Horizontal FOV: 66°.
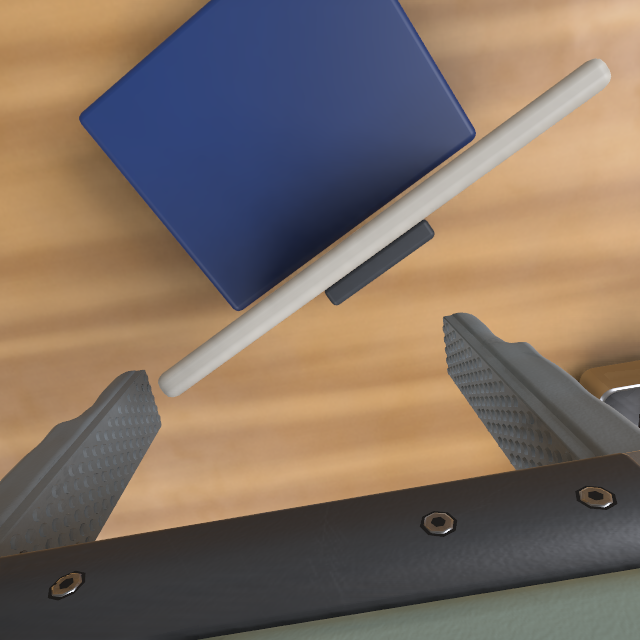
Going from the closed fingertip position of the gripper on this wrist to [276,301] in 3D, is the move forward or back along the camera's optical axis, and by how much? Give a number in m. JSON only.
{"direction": "back", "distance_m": 0.051}

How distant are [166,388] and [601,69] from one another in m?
0.139

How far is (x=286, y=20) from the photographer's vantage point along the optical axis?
0.218 metres

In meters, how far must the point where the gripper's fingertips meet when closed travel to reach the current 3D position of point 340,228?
0.091

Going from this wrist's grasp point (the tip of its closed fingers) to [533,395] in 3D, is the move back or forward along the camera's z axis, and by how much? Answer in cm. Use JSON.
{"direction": "back", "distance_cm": 7.1}

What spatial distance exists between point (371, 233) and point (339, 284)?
52 mm

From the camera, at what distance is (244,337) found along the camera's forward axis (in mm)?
135

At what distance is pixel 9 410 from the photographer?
329mm

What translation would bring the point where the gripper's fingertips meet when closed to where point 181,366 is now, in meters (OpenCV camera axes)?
(-0.031, -0.006, -0.046)

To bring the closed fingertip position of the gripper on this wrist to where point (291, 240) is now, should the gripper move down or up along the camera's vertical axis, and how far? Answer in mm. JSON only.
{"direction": "up", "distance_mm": 59}

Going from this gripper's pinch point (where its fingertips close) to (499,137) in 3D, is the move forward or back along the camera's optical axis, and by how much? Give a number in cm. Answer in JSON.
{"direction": "back", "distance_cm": 6.2}

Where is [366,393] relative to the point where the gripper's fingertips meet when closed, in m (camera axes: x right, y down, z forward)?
(0.039, 0.030, 0.147)

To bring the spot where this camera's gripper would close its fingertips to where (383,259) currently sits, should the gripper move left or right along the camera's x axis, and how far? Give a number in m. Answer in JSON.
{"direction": "right", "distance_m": 0.031}

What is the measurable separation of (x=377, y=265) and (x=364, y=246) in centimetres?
4.9

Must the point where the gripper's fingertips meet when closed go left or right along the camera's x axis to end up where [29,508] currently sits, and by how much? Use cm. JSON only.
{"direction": "left", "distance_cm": 5.5}

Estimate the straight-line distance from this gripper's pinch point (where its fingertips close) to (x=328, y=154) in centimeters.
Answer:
11.1

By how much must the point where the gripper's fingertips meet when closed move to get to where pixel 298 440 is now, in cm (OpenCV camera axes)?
(-0.7, 6.4, 15.6)

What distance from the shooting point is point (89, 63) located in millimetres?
270

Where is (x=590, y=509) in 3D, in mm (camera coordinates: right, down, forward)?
(34, 24, 62)

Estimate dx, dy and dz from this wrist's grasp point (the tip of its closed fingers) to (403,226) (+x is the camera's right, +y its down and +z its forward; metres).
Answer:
(0.030, -0.044, -0.057)
